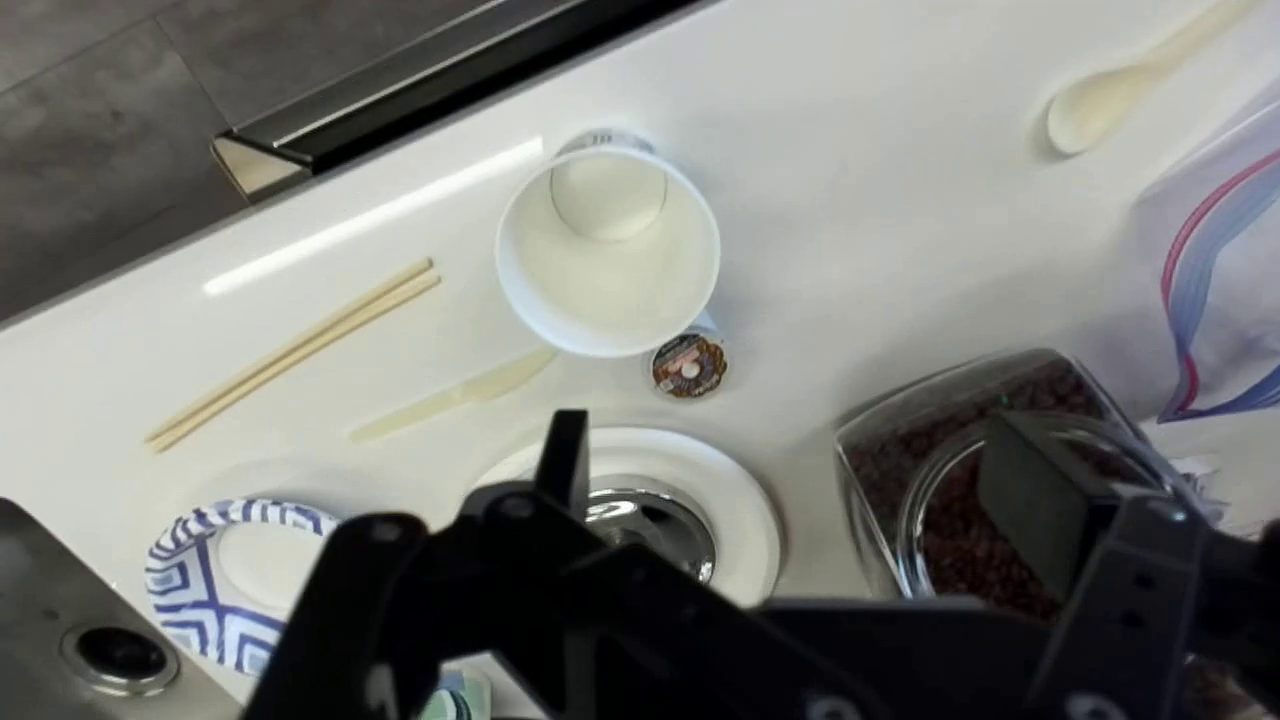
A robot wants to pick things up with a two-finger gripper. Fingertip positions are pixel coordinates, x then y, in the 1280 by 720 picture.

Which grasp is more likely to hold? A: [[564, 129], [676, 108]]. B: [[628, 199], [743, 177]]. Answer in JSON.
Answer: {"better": "B", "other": "finger_hits_object"}

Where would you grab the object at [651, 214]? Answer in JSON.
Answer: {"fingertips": [[495, 187], [690, 139]]}

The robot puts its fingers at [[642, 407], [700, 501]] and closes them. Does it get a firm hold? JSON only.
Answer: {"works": true}

